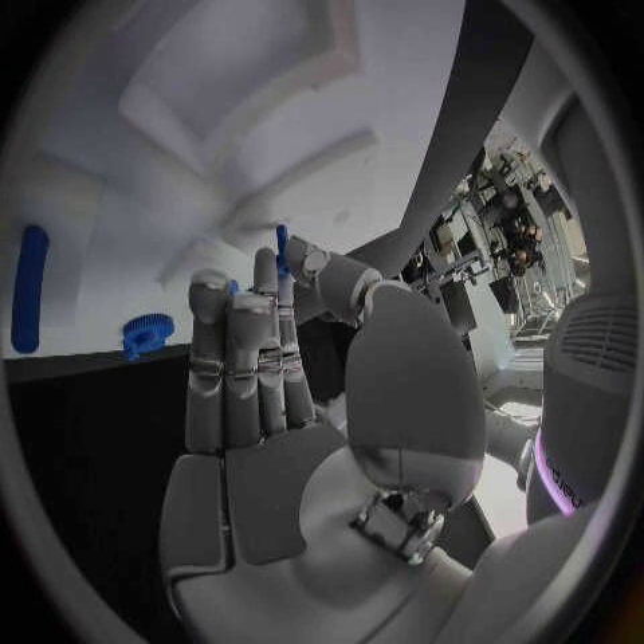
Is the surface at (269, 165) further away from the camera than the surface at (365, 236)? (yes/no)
No.
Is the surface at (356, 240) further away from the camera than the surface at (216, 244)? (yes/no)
Yes.
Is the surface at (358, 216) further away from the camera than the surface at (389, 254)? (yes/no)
No.
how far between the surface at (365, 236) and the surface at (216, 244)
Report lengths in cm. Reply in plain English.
As the crow flies, the surface at (365, 236) to the surface at (216, 244) is 17.8 cm.
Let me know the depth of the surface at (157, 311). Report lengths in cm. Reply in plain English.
As far as I can tell, the surface at (157, 311) is 14.9 cm from the camera.
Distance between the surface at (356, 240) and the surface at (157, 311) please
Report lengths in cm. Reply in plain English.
The surface at (157, 311) lies at a distance from the surface at (356, 240) of about 24.4 cm.
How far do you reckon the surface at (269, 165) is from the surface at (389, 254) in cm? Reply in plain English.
The Euclidean distance from the surface at (269, 165) to the surface at (389, 254) measures 31.8 cm.
